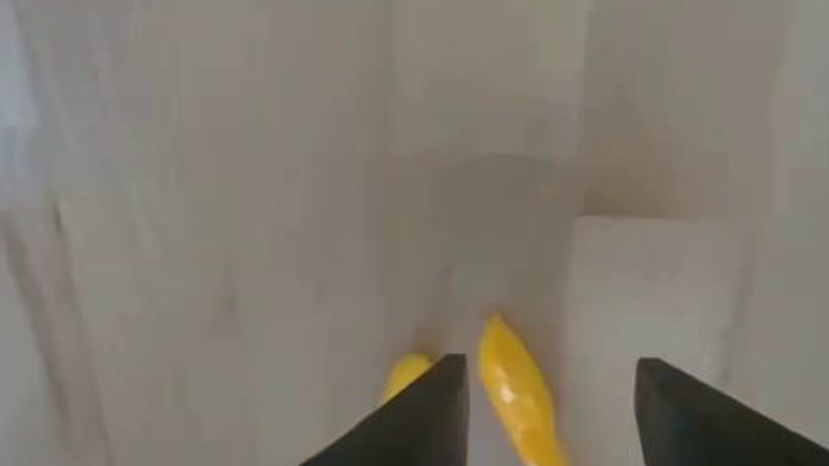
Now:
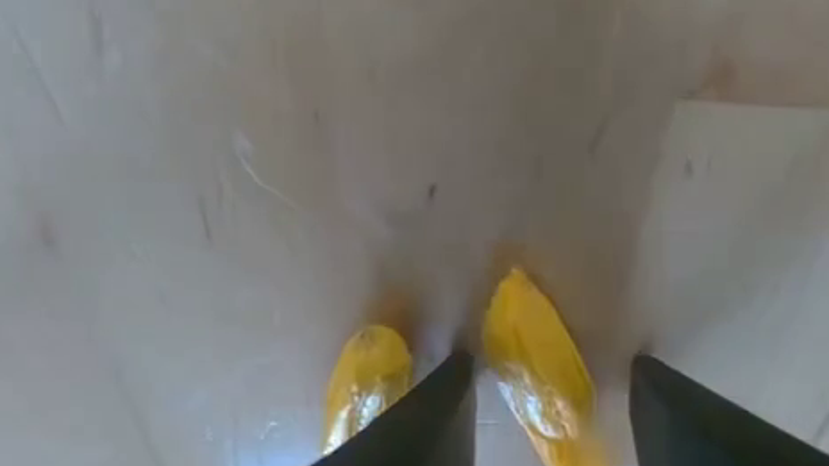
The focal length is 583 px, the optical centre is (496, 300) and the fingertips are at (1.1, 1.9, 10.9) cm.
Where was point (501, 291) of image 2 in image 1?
[486, 329]
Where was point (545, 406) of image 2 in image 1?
[519, 405]
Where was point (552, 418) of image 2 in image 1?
[524, 413]
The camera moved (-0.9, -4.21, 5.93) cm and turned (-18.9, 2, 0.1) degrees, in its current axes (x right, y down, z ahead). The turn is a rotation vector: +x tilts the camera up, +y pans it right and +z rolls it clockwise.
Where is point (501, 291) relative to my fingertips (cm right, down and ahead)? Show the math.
In image 1: (486, 329)
Lens distortion: small
Corrected for the turn = (486, 329) rotated by (18.9, -2, -0.1) degrees = (465, 132)
Disparity in y = 132 - 291 = -159 px
Pixels from centre = 132 - 300 = -168 px
Depth = (focal length * move down - pixels from centre * move ahead) / disparity = (583 * (-4.21) - (-168) * 5.93) / (-159) = (-2454.43 - (-996.24)) / (-159) = -1458.19 / (-159) = 9.2 cm
Right of the camera = (x - centre x) * depth / focal length = (501 - 496) * 9.2 / 583 = 0.1 cm
Down from the camera = (y - centre y) * depth / focal length = (291 - 300) * 9.2 / 583 = -0.1 cm
Offset = (right, down, depth) - fingertips = (0.1, -0.1, 9.2) - (1.1, 1.9, 10.9) = (-1.0, -2.0, -1.7) cm
Would the fingertips close on that exact spot? no
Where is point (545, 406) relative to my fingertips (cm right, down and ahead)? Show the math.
In image 1: (519, 405)
Lens distortion: small
Corrected for the turn = (519, 405) rotated by (18.9, -2, -0.1) degrees = (498, 211)
Disparity in y = 211 - 406 = -195 px
Pixels from centre = 211 - 300 = -89 px
Depth = (focal length * move down - pixels from centre * move ahead) / disparity = (583 * (-4.21) - (-89) * 5.93) / (-195) = (-2454.43 - (-527.77)) / (-195) = -1926.66 / (-195) = 9.9 cm
Right of the camera = (x - centre x) * depth / focal length = (545 - 496) * 9.9 / 583 = 0.8 cm
Down from the camera = (y - centre y) * depth / focal length = (406 - 300) * 9.9 / 583 = 1.8 cm
Offset = (right, down, depth) - fingertips = (0.8, 1.8, 9.9) - (1.1, 1.9, 10.9) = (-0.3, -0.1, -1.0) cm
Would the fingertips close on that exact spot? yes
